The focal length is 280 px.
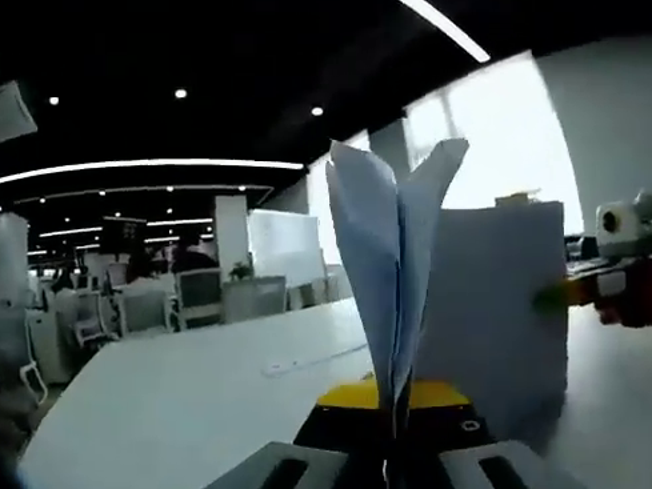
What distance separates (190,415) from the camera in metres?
0.307

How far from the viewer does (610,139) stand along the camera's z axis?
47.71 inches

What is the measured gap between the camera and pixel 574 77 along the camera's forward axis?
1352mm

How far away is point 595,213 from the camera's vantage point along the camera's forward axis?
1.429m

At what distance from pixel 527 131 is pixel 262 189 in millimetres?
5460

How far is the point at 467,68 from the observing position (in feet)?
7.306

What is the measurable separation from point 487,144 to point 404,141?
1082 mm

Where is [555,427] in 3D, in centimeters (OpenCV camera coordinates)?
(19.5, 17.0, 14.9)

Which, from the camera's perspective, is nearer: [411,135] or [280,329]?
[280,329]

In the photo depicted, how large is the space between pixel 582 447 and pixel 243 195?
247.42 inches

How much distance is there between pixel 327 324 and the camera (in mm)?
808

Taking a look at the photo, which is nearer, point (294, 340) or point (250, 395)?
point (250, 395)

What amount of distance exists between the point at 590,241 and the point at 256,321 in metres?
1.557

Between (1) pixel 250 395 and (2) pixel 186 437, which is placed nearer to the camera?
(2) pixel 186 437

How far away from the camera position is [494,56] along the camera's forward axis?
196.0 cm

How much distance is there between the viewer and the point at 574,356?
0.829ft

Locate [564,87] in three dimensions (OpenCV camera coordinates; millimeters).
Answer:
(1924, -1399, 1457)
